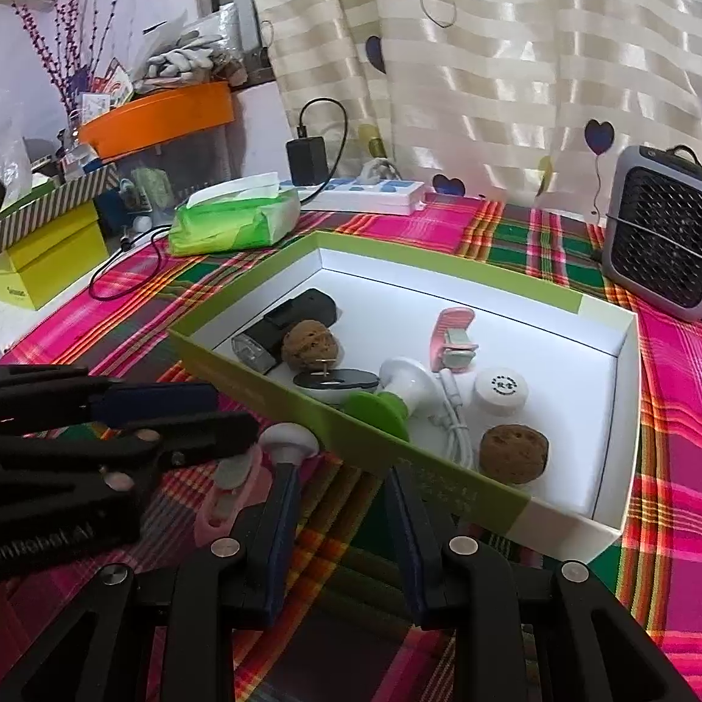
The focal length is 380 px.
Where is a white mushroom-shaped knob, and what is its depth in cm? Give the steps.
Pixel: (288, 444)
Opposite edges: (269, 456), (308, 430)
Size in the image = sqrt((308 - 269)^2 + (456 - 430)^2) = 47 px
Actual size ≈ 2.0 cm
Depth = focal length * actual size / size in the image = 380 * 2.0 / 47 = 16.2 cm
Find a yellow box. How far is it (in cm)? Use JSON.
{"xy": [55, 254], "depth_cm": 36.9}
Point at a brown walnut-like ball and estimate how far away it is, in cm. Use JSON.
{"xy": [512, 449], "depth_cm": 13.4}
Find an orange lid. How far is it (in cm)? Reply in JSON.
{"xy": [164, 116], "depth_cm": 38.7}
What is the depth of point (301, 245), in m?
0.274
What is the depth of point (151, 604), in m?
0.062
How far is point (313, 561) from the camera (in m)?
0.134
